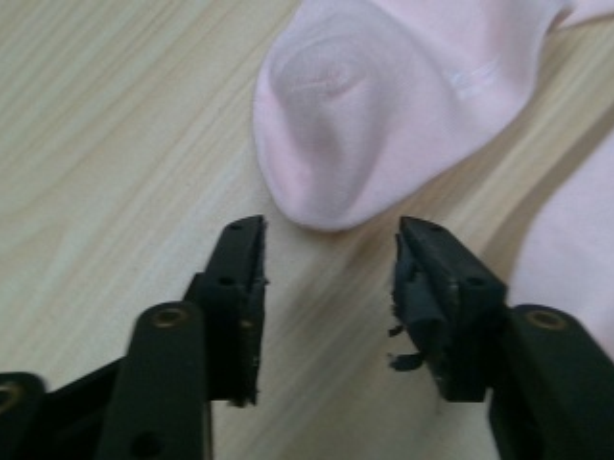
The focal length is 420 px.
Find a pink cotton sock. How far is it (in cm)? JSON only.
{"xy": [398, 79], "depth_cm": 11.2}
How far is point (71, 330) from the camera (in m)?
0.135
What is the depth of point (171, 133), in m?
0.145
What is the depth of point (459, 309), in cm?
7.2
